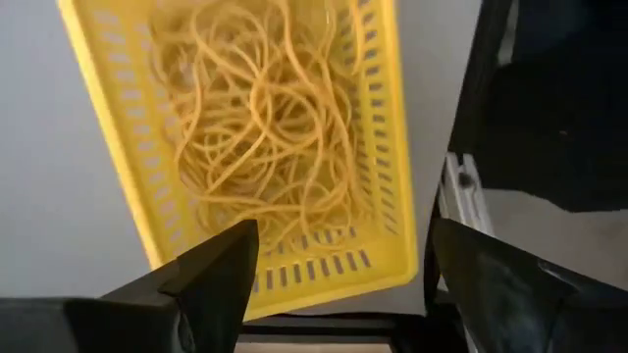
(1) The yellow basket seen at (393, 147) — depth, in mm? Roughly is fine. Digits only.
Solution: 140
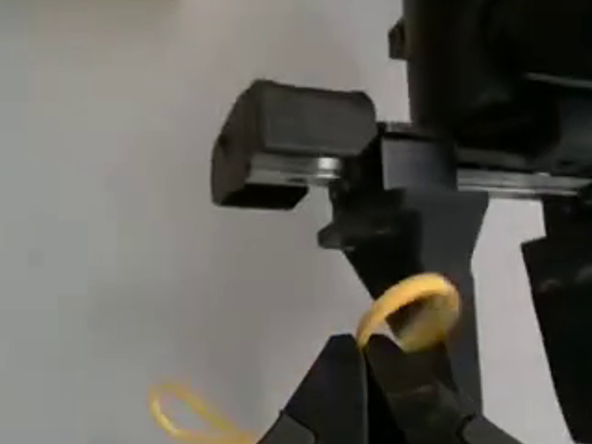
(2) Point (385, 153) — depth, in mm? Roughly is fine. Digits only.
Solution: 145
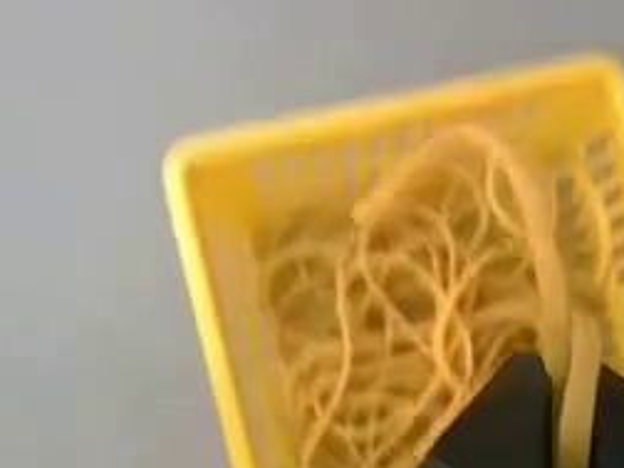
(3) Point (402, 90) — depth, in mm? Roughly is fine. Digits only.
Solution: 252
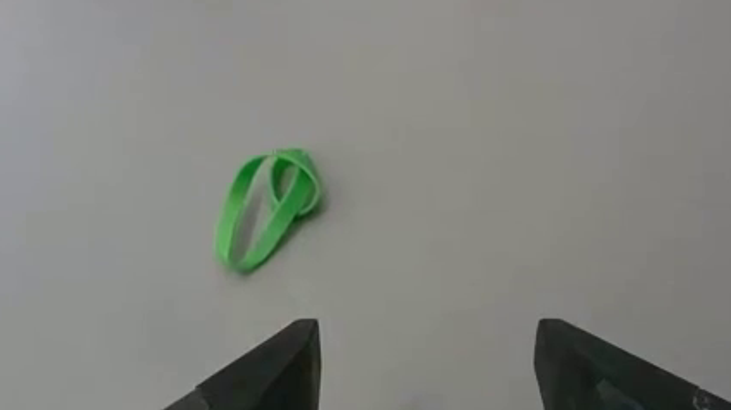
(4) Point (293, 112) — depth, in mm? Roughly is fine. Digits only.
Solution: 218
